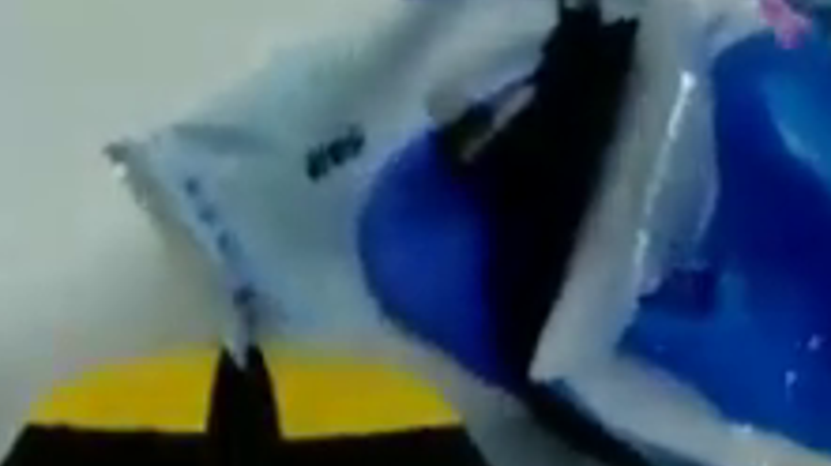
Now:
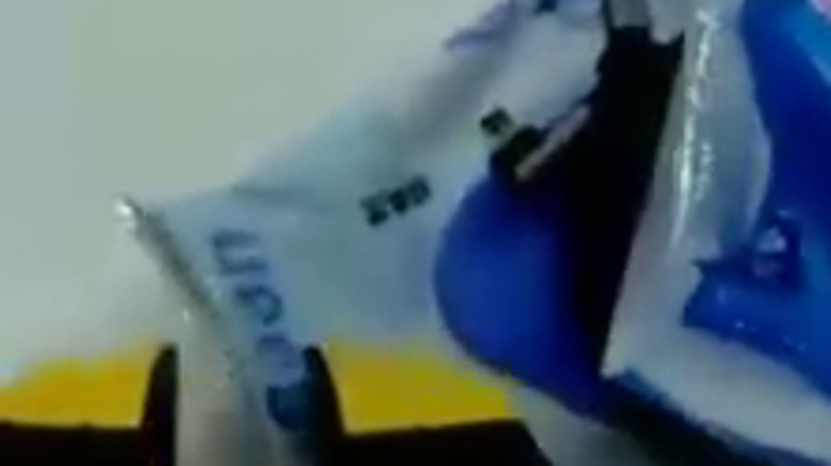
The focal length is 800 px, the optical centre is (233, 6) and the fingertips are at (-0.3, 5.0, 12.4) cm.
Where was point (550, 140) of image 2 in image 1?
[495, 120]
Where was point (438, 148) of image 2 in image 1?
[379, 102]
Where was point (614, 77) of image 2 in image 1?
[561, 60]
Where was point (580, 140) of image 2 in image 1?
[522, 122]
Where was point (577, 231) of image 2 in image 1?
[498, 205]
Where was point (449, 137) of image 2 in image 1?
[391, 91]
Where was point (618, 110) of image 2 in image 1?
[562, 97]
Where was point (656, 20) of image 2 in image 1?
out of view
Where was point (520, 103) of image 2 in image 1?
[464, 66]
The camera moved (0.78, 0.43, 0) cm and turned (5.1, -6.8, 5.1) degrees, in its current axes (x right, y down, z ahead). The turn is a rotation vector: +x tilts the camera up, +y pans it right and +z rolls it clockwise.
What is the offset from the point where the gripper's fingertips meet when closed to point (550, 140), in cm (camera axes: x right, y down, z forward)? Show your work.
In image 1: (495, 120)
Lens distortion: too large to triangulate
Estimated depth ≈ 13.8 cm
Right of the camera ≈ 5.9 cm
Down from the camera ≈ 2.5 cm
From the fingertips = (right, down, depth) - fingertips = (5.9, 2.5, 13.8) - (-0.3, 5.0, 12.4) = (6.2, -2.5, 1.4) cm
If I closed now, would that point be between the fingertips? no
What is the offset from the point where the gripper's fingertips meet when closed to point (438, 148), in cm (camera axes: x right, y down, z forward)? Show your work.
In image 1: (379, 102)
Lens distortion: too large to triangulate
Estimated depth ≈ 15.9 cm
Right of the camera = (x - centre x) * depth / focal length = (438 - 233) * 15.9 / 800 = 4.1 cm
Down from the camera = (y - centre y) * depth / focal length = (148 - 6) * 15.9 / 800 = 2.8 cm
From the fingertips = (right, down, depth) - fingertips = (4.1, 2.8, 15.9) - (-0.3, 5.0, 12.4) = (4.4, -2.2, 3.5) cm
If I closed now, would that point be between the fingertips? no
